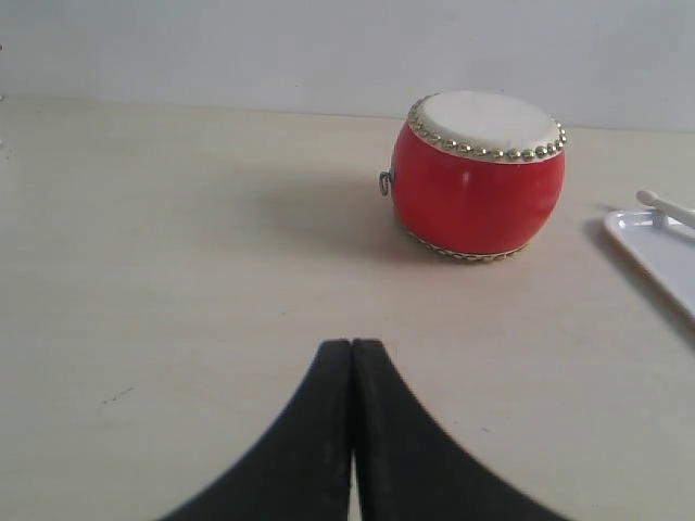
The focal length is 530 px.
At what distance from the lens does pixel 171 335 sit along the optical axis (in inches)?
13.81

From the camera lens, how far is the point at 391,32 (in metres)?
0.613

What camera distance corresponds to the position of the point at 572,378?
0.345 metres

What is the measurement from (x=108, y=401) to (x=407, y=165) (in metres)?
0.262

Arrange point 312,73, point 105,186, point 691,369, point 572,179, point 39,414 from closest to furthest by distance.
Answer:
1. point 39,414
2. point 691,369
3. point 105,186
4. point 572,179
5. point 312,73

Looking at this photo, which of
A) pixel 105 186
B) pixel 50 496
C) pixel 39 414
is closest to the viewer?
pixel 50 496

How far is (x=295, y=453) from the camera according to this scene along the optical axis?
74mm

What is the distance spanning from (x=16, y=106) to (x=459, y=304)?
0.551m

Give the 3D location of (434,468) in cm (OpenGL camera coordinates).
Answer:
(1.2, -3.0, -7.0)

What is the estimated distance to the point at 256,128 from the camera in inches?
24.40

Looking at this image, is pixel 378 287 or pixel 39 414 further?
pixel 378 287

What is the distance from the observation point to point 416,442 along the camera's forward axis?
76mm

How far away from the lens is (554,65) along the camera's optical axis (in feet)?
2.112

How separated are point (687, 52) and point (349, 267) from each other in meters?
0.519

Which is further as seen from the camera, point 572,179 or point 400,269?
point 572,179

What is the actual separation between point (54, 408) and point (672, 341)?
1.314 ft

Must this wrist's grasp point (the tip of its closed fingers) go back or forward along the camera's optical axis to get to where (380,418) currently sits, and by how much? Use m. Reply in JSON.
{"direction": "back", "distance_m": 0.037}

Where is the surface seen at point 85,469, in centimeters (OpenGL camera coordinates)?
(-13.2, -11.8, -27.4)

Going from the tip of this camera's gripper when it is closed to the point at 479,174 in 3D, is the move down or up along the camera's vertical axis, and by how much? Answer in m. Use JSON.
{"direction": "up", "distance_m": 0.076}

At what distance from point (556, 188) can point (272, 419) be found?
27.4 cm

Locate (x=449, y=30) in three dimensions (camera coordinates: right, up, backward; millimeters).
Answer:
(119, 235, -615)

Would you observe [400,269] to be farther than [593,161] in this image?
No

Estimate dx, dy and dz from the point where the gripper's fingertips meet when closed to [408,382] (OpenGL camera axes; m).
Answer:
(0.038, -0.059, -0.213)

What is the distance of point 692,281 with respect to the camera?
0.438 m

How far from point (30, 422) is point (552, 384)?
0.305m

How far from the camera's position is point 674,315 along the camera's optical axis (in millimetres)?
403

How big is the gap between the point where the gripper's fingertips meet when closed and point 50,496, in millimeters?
224
